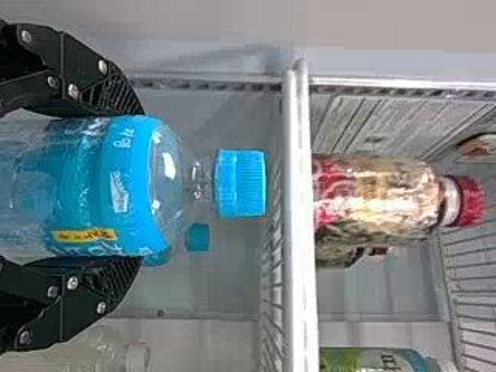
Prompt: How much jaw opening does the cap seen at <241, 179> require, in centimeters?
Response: 2.3 centimeters

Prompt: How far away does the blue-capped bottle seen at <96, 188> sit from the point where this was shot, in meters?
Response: 0.138 meters

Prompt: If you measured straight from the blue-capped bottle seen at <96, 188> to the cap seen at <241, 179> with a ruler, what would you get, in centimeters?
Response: 6.2 centimeters

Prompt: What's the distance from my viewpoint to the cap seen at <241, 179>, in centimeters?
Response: 15.9 centimeters

